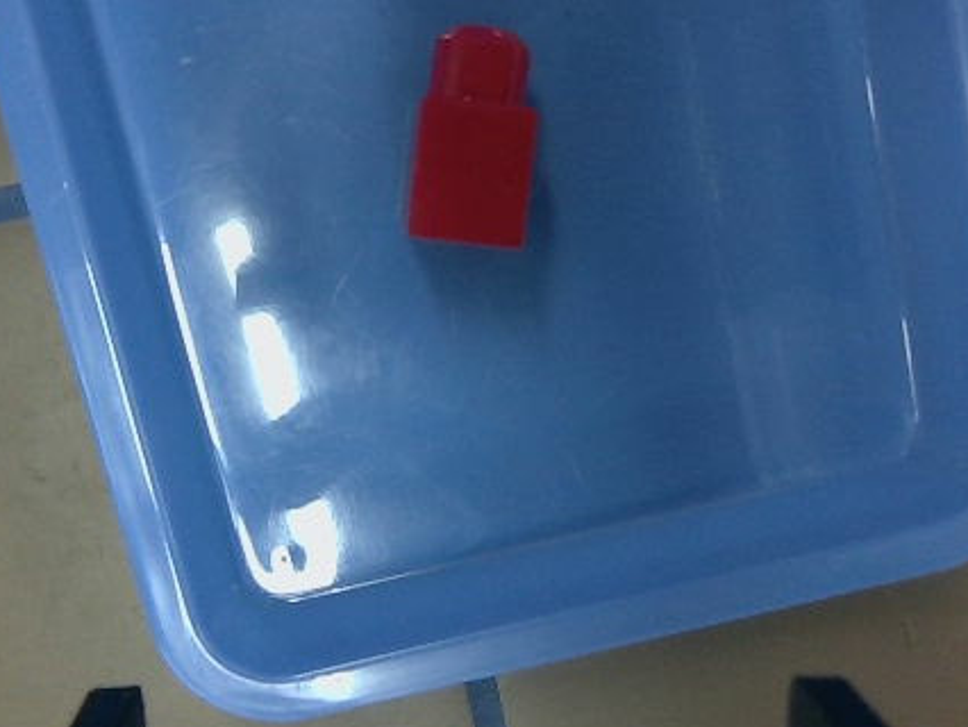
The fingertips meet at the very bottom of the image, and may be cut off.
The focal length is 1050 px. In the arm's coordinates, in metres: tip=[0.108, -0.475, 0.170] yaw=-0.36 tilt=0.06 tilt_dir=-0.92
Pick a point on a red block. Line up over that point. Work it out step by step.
Red block: at (476, 121)
Going straight down, the gripper lands at: (397, 441)
Gap right in the picture ≈ 0.020 m
Gap up in the picture ≈ 0.093 m
Picture right, in the arm's axes = (cos(yaw), sin(yaw)) = (cos(-0.36), sin(-0.36)) = (0.936, -0.352)
Picture up, in the arm's axes = (-sin(yaw), cos(yaw)) = (0.352, 0.936)
Move = gap right × picture right + gap up × picture up = 0.020 × (0.936, -0.352) + 0.093 × (0.352, 0.936) = (0.051, 0.080) m
Goal = tip + move = (0.108, -0.475) + (0.051, 0.080) = (0.159, -0.395) m
Distance to move = √(0.051² + 0.080²) = 0.095 m
Already lined up (within 0.02 m)? 0.095 ≥ 0.02, so no
